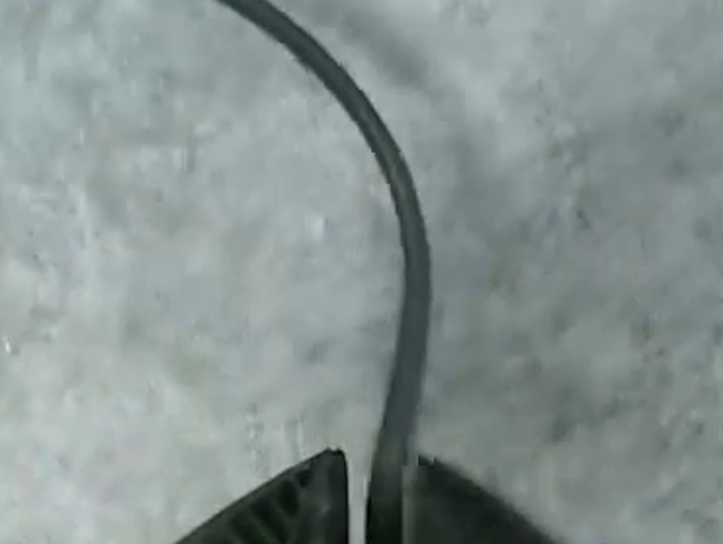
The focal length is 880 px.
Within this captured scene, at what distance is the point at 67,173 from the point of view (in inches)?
5.45

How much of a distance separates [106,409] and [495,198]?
0.228 ft

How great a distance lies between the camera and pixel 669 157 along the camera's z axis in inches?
5.46

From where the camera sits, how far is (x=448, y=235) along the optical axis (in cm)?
13.9

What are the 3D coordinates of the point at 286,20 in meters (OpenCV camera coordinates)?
(-0.011, -0.038, 0.137)

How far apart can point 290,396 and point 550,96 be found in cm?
6.2

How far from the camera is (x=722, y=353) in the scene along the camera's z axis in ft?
0.462

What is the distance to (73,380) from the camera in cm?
14.0

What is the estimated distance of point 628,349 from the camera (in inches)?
5.53

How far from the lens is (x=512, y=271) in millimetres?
140

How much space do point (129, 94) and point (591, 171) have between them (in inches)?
2.82

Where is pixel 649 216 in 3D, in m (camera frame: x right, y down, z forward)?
(0.046, -0.009, 0.139)

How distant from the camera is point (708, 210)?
0.139 meters

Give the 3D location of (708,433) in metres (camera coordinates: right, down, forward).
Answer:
(0.058, 0.027, 0.141)

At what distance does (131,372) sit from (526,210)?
0.220 ft

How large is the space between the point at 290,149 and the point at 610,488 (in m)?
0.075

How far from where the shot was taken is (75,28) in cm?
13.7
